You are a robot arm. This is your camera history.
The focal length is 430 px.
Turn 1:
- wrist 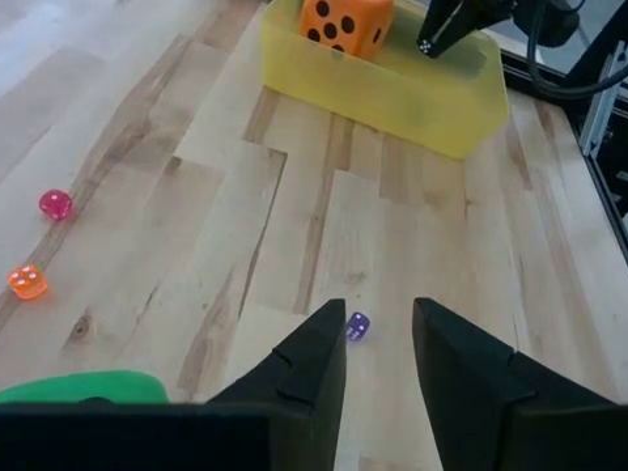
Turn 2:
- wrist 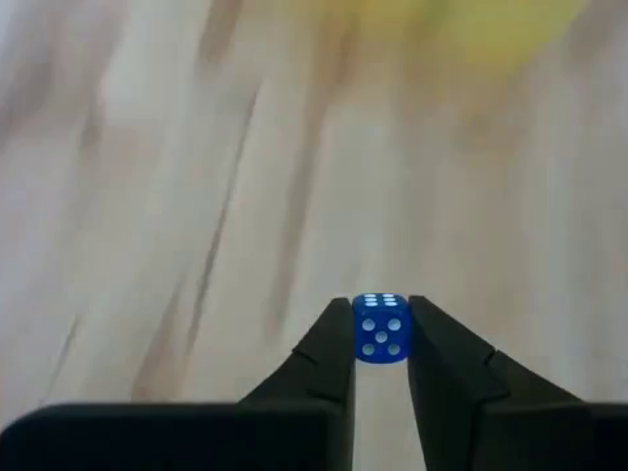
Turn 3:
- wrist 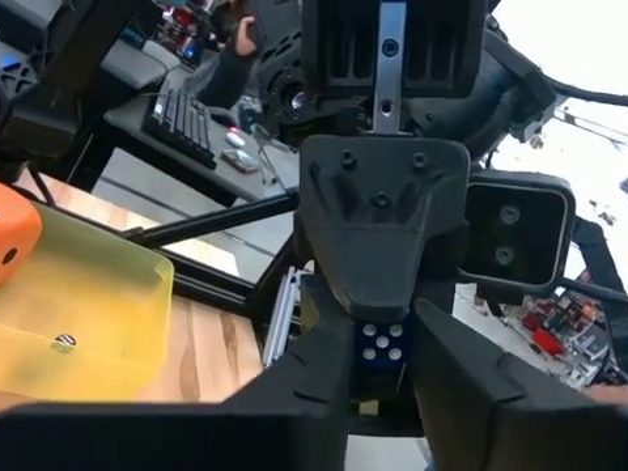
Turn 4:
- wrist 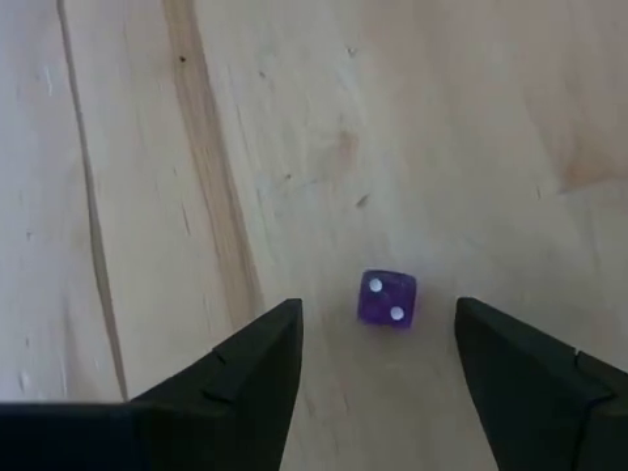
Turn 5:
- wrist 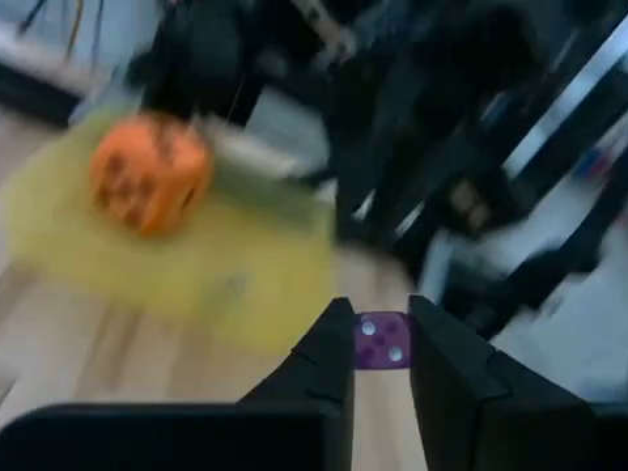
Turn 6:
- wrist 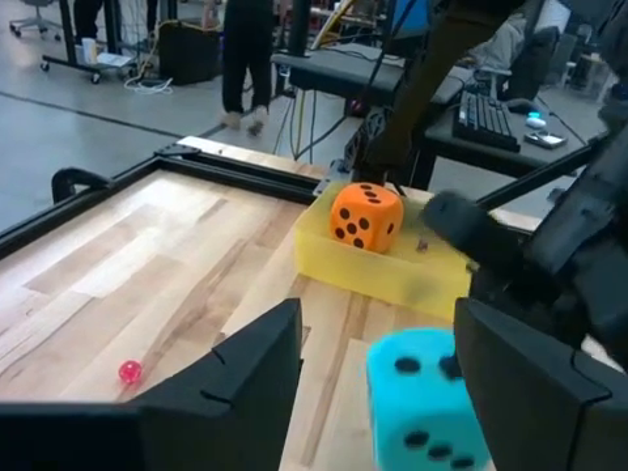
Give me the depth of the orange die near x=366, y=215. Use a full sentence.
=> The camera sees the orange die near x=366, y=215 at a depth of 56.8 cm.
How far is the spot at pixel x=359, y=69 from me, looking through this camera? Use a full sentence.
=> Along the camera's viewing axis, the spot at pixel x=359, y=69 is 108.3 cm out.
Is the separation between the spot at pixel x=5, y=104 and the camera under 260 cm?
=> No.
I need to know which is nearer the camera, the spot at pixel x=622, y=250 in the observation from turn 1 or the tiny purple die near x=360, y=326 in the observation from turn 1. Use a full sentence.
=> Of the spot at pixel x=622, y=250 in the observation from turn 1 and the tiny purple die near x=360, y=326 in the observation from turn 1, the shallower in depth is the tiny purple die near x=360, y=326 in the observation from turn 1.
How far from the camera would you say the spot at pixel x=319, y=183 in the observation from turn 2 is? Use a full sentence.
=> The spot at pixel x=319, y=183 in the observation from turn 2 is at a depth of 25.8 cm.
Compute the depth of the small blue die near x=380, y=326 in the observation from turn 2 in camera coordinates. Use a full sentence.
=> In camera coordinates, the small blue die near x=380, y=326 in the observation from turn 2 has a depth of 9.8 cm.
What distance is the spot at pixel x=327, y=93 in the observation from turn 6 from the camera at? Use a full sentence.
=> The distance between the lens and the spot at pixel x=327, y=93 in the observation from turn 6 is 107.7 cm.
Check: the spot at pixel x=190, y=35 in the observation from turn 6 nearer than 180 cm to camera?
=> No.
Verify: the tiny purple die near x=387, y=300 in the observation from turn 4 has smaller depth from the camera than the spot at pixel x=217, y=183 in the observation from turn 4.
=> Yes.
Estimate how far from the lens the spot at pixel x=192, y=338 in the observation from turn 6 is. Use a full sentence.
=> The camera is separated from the spot at pixel x=192, y=338 in the observation from turn 6 by 43.8 cm.
